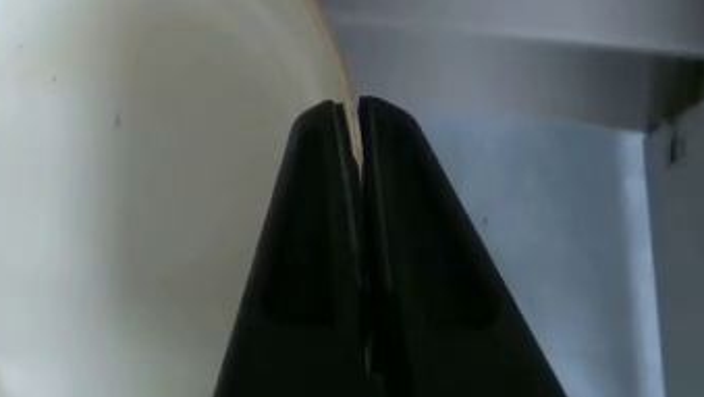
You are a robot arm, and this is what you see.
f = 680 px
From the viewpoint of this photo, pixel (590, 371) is 81.0 cm away.
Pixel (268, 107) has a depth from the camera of 14.6 cm.
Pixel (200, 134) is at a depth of 15.3 cm.
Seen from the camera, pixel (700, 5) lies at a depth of 43.0 cm.
